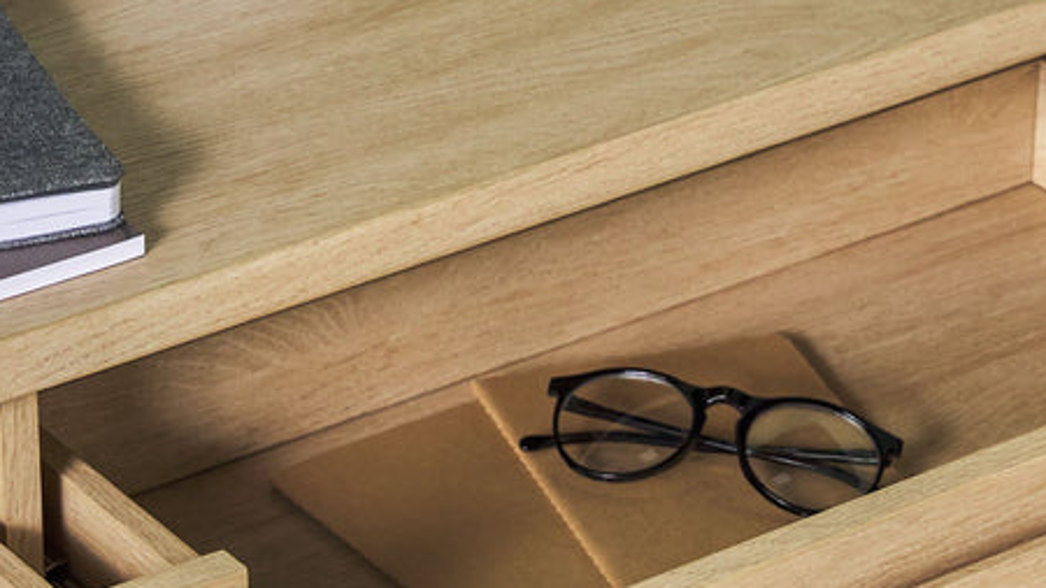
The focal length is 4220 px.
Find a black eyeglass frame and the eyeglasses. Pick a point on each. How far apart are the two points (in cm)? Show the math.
Black eyeglass frame: pixel (705, 440), depth: about 163.3 cm
Eyeglasses: pixel (677, 426), depth: about 165.3 cm
Offset across the image: about 1.1 cm
Depth offset = 165.3 - 163.3 = 2.0 cm
Total distance = sqrt(offset across the image^2 + depth offset^2) = sqrt(1.1^2 + 2.0^2) = 2.3 cm
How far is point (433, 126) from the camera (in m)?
1.548
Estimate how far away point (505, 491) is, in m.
1.628
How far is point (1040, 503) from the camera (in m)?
1.484
